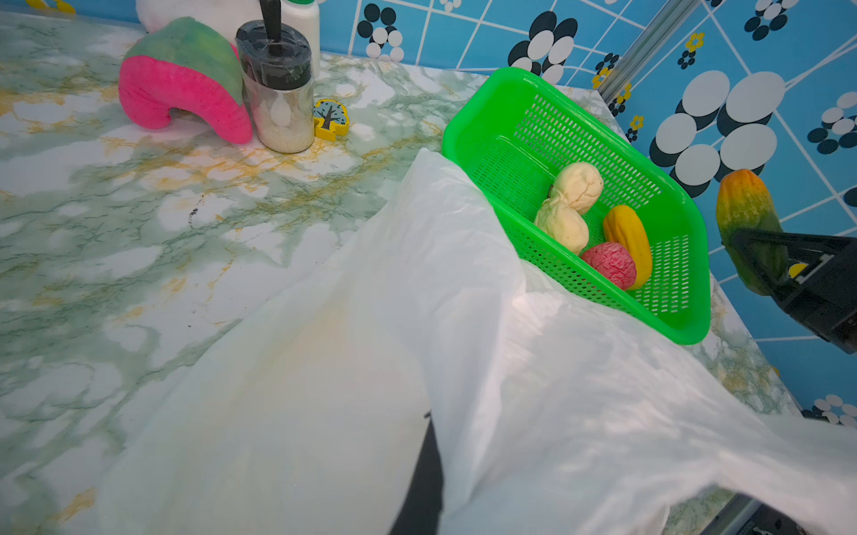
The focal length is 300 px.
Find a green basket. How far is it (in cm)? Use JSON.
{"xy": [519, 132], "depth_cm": 50.7}
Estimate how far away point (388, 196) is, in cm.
39.2
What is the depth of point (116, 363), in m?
0.23
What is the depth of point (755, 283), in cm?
27.6
